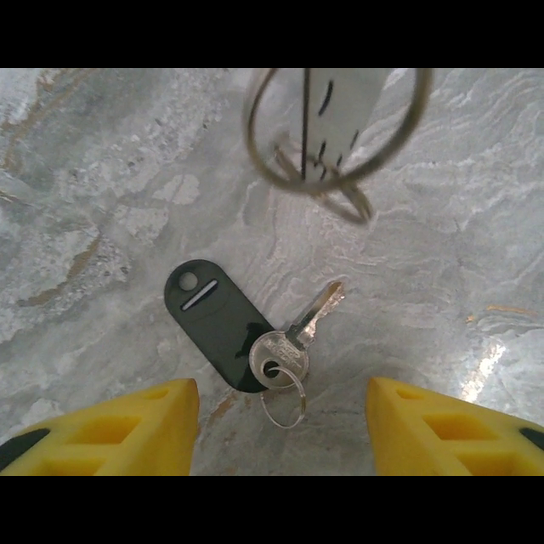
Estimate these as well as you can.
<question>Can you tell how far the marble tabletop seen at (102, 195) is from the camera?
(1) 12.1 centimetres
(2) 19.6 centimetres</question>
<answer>(1) 12.1 centimetres</answer>
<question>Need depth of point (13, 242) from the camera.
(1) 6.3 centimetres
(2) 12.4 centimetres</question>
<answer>(2) 12.4 centimetres</answer>
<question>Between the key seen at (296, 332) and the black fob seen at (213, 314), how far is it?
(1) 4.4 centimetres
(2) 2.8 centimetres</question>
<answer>(2) 2.8 centimetres</answer>
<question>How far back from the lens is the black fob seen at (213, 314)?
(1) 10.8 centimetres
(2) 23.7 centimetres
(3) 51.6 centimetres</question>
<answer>(1) 10.8 centimetres</answer>
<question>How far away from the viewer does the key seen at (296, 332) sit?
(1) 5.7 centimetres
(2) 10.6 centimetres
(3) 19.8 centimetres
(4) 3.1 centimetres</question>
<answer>(2) 10.6 centimetres</answer>
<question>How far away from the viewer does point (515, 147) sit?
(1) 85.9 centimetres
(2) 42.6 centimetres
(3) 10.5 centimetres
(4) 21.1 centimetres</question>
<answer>(3) 10.5 centimetres</answer>
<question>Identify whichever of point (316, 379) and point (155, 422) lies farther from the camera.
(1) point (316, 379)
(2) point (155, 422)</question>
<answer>(1) point (316, 379)</answer>
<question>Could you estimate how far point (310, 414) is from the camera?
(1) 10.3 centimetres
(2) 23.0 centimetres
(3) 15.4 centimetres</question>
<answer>(1) 10.3 centimetres</answer>
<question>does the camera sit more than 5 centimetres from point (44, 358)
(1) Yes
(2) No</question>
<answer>(1) Yes</answer>
